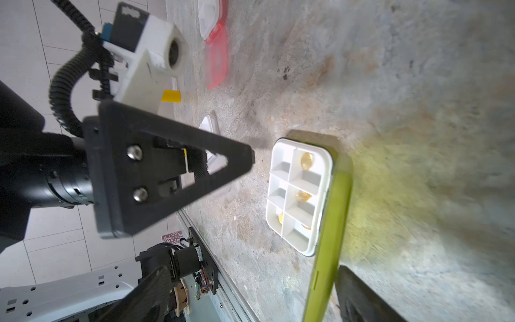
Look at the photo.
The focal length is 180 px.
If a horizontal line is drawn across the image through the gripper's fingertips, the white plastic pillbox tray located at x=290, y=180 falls above it.
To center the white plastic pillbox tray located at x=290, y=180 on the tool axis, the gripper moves 1.5 inches to the right and 0.0 inches up.
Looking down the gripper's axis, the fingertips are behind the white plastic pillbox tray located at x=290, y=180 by 3.7 inches.
